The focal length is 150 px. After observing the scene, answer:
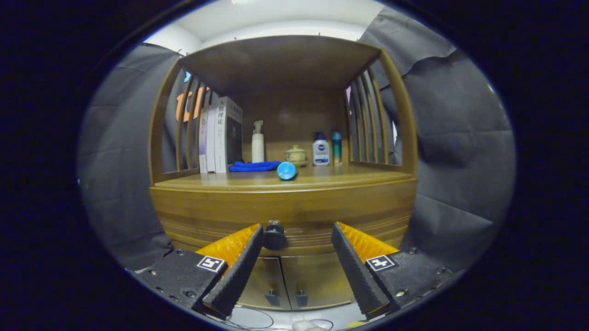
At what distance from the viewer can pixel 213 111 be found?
0.377 metres

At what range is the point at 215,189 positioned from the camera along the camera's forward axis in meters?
0.207

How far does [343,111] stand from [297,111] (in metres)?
0.192

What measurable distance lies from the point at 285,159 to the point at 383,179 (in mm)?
352

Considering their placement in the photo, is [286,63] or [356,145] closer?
[286,63]

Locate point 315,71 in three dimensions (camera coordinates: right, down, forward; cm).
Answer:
(5.8, -37.4, 39.7)

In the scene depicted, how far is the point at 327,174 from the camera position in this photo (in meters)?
0.316

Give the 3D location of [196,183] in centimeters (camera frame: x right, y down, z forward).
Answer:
(-19.5, 3.3, 23.3)

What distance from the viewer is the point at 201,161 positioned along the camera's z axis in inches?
15.45

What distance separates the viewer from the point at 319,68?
37.0 cm

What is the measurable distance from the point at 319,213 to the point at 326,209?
0.042 feet

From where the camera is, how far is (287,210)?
0.208m

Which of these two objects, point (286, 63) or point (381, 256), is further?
point (286, 63)

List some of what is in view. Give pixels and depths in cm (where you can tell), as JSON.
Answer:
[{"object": "small lidded ceramic pot", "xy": [295, 154], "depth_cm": 48.6}, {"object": "drawer", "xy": [294, 215], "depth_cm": 20.9}, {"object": "blue cylinder", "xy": [286, 170], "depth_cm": 24.8}, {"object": "folded blue cloth", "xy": [254, 166], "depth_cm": 42.1}, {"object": "desk", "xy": [359, 177]}, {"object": "white spray bottle", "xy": [258, 142], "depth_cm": 51.0}]

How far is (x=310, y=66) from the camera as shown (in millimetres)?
364

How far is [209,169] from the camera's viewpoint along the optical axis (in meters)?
0.396

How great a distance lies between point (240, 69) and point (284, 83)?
20.0 centimetres

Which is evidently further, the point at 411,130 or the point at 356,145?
the point at 356,145
